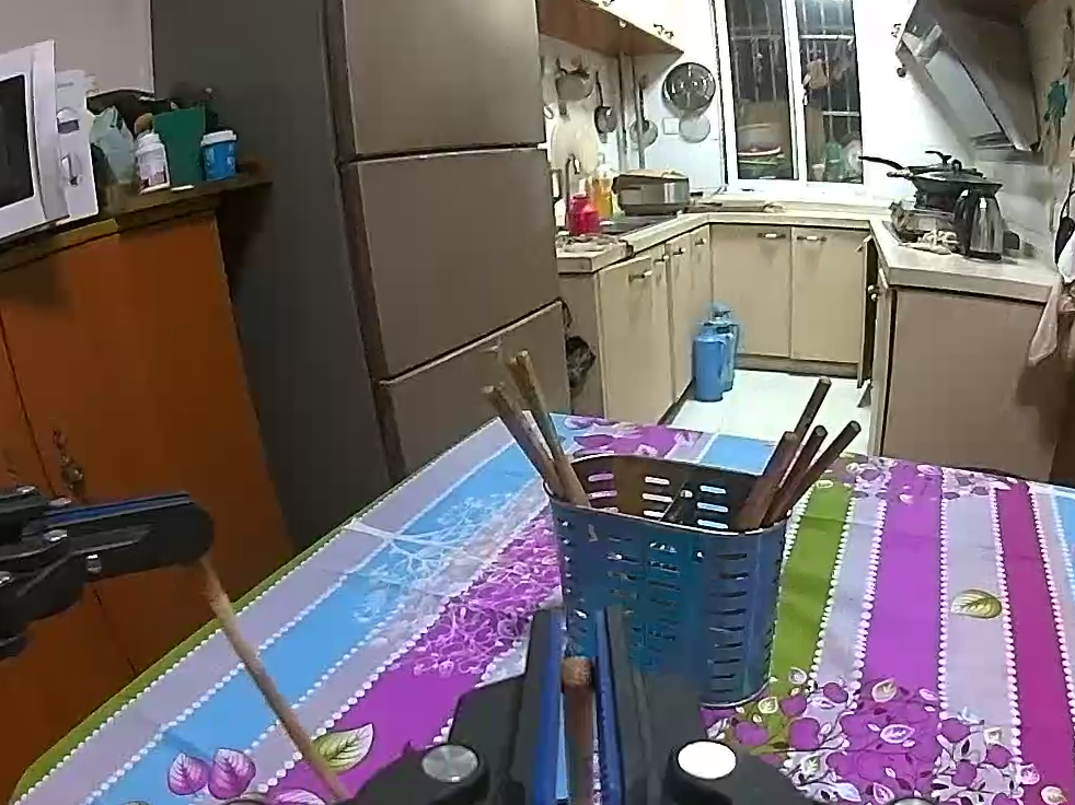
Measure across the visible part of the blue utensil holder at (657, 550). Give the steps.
Actual span ≈ 13.7 cm
Edges: (561, 566), (777, 593)
Apparent span = √((777 − 561)² + (593 − 566)²) = 218 px
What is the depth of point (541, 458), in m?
0.38
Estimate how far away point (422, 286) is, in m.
1.05
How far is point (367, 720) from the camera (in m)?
0.43
